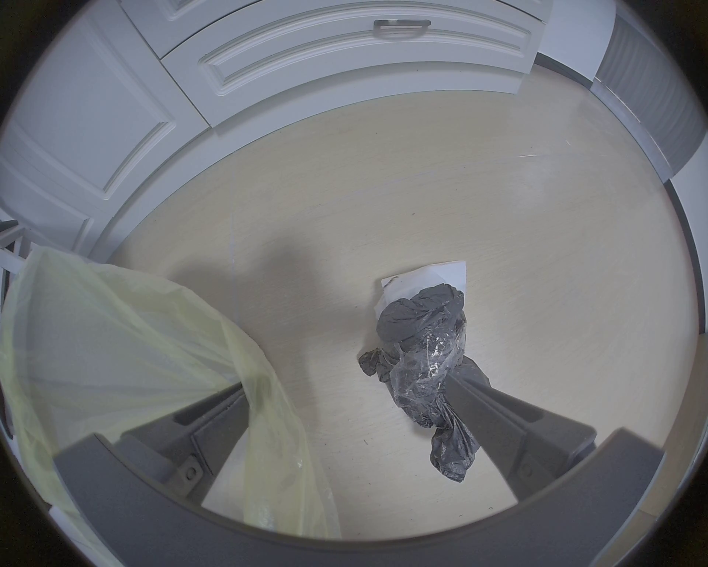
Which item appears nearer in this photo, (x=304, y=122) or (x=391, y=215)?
(x=391, y=215)

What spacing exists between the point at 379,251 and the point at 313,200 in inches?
5.05

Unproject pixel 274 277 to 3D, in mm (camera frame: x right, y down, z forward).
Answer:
(-107, -9, 249)

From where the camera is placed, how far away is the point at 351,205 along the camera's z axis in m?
0.26

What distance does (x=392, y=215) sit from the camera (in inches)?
9.53

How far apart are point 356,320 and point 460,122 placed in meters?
0.42

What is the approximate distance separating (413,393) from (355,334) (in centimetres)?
10.1

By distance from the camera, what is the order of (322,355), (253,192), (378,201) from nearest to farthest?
1. (322,355)
2. (378,201)
3. (253,192)

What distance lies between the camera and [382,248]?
0.766 ft

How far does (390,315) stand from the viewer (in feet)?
0.49

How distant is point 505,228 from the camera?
217mm

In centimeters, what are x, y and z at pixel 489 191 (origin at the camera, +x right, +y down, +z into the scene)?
(20.3, -13.9, 23.3)

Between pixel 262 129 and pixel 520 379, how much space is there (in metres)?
0.61

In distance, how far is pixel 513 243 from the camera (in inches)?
8.28

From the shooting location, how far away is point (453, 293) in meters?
0.14

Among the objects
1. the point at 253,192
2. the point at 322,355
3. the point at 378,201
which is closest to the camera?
the point at 322,355

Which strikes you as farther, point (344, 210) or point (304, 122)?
point (304, 122)

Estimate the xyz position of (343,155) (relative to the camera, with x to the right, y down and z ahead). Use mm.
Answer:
(-17, -214, 282)

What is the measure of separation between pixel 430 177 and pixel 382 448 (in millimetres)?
362

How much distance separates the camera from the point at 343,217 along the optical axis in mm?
252

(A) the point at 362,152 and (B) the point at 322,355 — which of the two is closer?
(B) the point at 322,355

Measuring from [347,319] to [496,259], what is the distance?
203mm

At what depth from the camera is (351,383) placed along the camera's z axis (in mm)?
201
